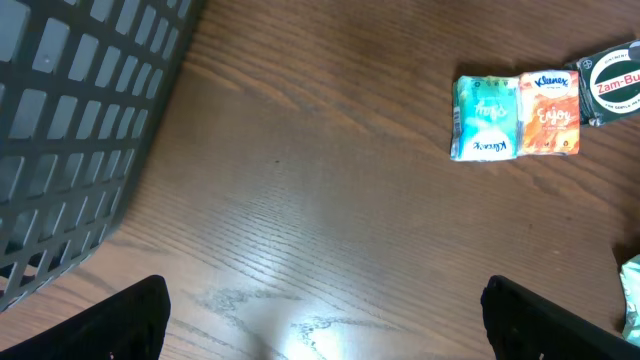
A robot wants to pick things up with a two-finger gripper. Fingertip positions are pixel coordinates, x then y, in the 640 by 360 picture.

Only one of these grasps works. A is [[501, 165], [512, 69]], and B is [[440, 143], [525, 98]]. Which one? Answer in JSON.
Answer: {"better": "A", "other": "finger_hits_object"}

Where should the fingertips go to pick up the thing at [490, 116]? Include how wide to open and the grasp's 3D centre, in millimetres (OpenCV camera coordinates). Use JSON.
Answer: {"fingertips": [[505, 165], [506, 69]], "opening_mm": 90, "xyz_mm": [173, -60, 306]}

